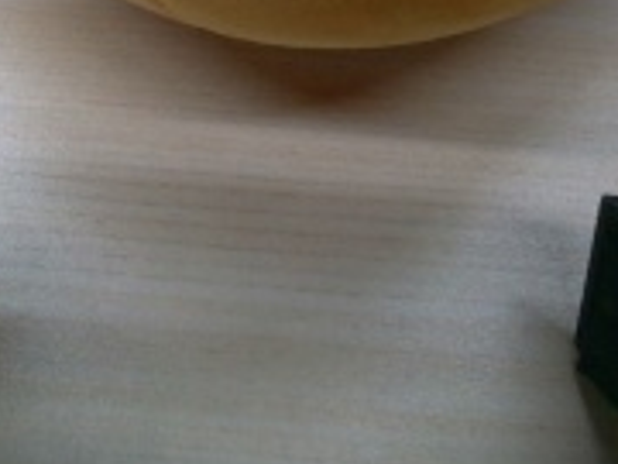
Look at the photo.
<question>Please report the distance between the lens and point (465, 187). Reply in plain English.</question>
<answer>Somewhere near 12.0cm.</answer>
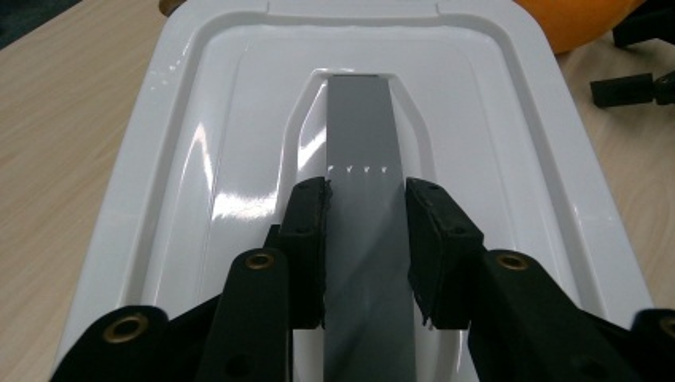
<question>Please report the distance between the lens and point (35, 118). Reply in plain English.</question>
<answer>Somewhere near 29.1cm.</answer>
